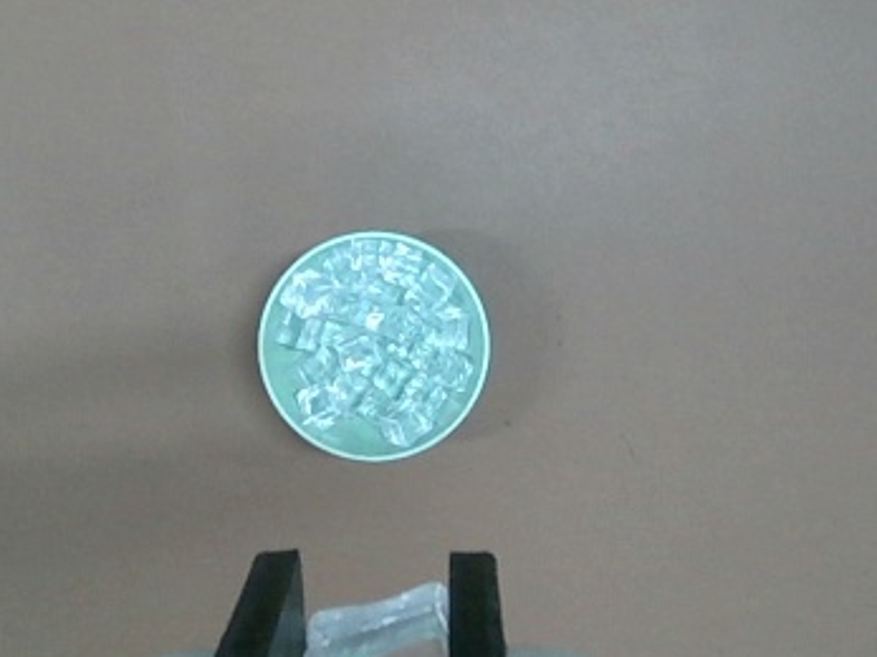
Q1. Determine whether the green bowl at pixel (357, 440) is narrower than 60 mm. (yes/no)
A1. no

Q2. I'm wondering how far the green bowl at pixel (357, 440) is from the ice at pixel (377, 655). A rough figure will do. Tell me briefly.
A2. Close to 431 mm.

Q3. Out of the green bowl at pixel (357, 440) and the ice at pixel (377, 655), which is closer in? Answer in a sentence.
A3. The nearer one is the ice.

